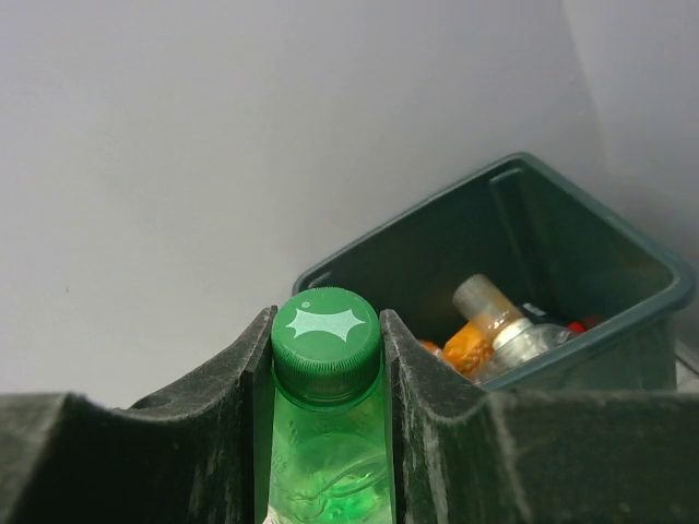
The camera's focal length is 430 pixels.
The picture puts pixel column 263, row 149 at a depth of 46 cm.
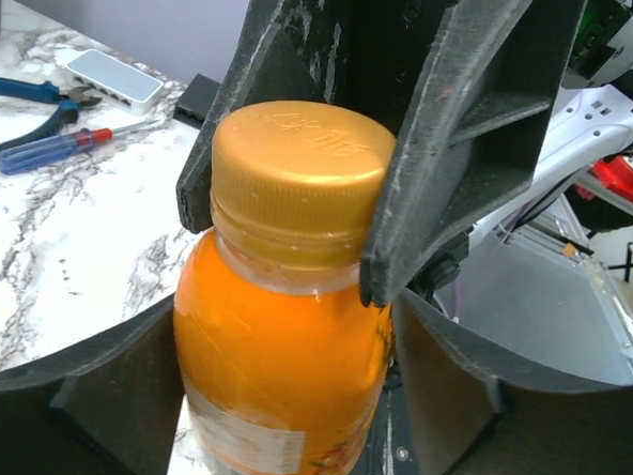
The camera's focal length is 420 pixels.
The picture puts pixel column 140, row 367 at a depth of 10 cm.
